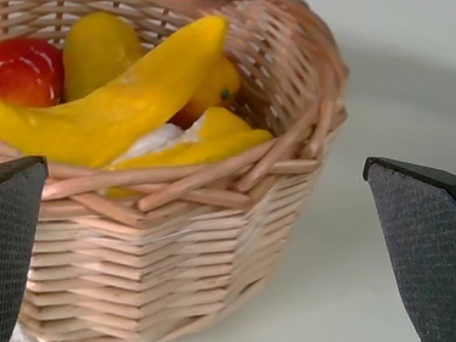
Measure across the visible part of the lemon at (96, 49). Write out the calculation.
Actual span ≈ 4.5 cm
Edges: (65, 68), (133, 28)
Span in pixels = √((133 − 65)² + (68 − 28)²) = 79 px
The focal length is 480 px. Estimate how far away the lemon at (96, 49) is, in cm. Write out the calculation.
Distance = focal length × actual span / span in pixels = 480 × 4.5 / 79 = 27.3 cm
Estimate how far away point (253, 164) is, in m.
0.151
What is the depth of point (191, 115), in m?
0.252
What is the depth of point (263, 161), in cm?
14.9
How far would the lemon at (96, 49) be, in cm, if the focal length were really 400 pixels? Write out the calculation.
Distance = focal length × actual span / span in pixels = 400 × 4.5 / 79 = 22.8 cm
